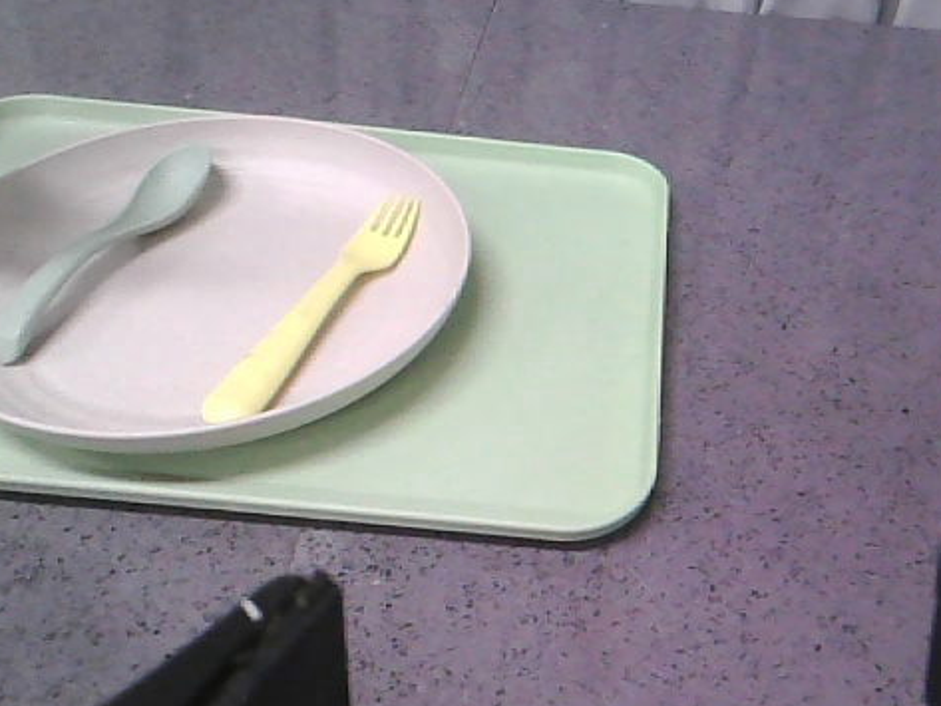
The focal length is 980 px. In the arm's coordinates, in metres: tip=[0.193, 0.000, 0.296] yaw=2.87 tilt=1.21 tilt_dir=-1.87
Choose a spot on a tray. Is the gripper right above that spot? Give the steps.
Tray: pixel (569, 315)
Going straight down, the gripper lands: below the image
Gap right in the image ≈ -0.017 m
Gap up in the image ≈ 0.287 m
Image right, in the arm's axes = (cos(yaw), sin(yaw)) = (cos(2.87), sin(2.87)) = (-0.963, 0.268)
Image up, in the arm's axes = (-sin(yaw), cos(yaw)) = (-0.268, -0.963)
Move = gap right × image right + gap up × image up = -0.017 × (-0.963, 0.268) + 0.287 × (-0.268, -0.963) = (-0.061, -0.281) m
New position = tip + move = (0.193, 0.000) + (-0.061, -0.281) = (0.132, -0.281) m
Distance to move = √((-0.061)² + (-0.281)²) = 0.288 m
Lined up (within 0.02 m)? 0.288 ≥ 0.02, so no
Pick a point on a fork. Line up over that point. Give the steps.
Fork: pixel (311, 335)
Going straight down, the gripper lands: below the image
Gap right in the image ≈ -0.126 m
Gap up in the image ≈ 0.260 m
Image right, in the arm's axes = (cos(yaw), sin(yaw)) = (cos(2.87), sin(2.87)) = (-0.963, 0.268)
Image up, in the arm's axes = (-sin(yaw), cos(yaw)) = (-0.268, -0.963)
Move = gap right × image right + gap up × image up = -0.126 × (-0.963, 0.268) + 0.260 × (-0.268, -0.963) = (0.052, -0.284) m
New position = tip + move = (0.193, 0.000) + (0.052, -0.284) = (0.245, -0.284) m
Distance to move = √(0.052² + (-0.284)²) = 0.289 m
Already lined up (within 0.02 m)? 0.289 ≥ 0.02, so no
